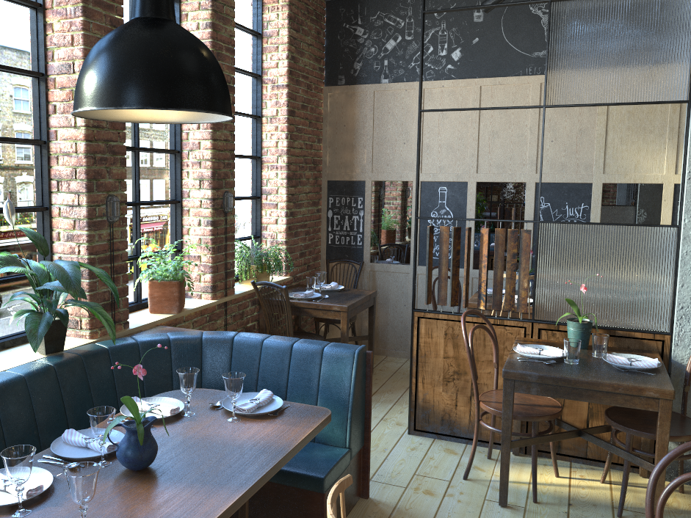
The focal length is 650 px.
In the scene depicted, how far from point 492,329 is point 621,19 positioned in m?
1.86

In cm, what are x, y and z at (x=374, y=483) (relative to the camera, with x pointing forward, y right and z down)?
(360, 16, 123)

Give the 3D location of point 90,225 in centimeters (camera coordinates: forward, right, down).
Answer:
(322, -130, -17)

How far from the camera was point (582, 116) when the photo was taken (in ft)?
17.7

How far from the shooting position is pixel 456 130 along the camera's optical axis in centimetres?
573

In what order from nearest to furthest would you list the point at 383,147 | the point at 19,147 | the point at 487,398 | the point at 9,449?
the point at 9,449 → the point at 19,147 → the point at 487,398 → the point at 383,147

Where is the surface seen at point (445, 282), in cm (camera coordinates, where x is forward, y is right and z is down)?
(413, 62, 15)

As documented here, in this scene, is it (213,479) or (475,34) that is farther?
(475,34)

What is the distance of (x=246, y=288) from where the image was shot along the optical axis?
492cm

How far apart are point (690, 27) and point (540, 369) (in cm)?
198

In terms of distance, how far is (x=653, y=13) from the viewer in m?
3.61

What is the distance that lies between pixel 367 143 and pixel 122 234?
3.06m

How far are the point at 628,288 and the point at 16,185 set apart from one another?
3347 millimetres

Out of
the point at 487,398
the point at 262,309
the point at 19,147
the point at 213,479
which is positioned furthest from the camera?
the point at 262,309

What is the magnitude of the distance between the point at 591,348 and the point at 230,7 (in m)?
3.19

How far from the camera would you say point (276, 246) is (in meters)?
5.56

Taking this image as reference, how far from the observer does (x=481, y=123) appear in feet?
18.6

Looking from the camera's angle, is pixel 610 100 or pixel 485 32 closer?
pixel 610 100

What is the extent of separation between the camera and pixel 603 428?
3645 mm

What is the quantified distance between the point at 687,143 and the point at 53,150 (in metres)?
3.34

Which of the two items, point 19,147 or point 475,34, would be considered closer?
point 19,147

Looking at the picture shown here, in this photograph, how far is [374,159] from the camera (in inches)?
236

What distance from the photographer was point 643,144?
5.27m
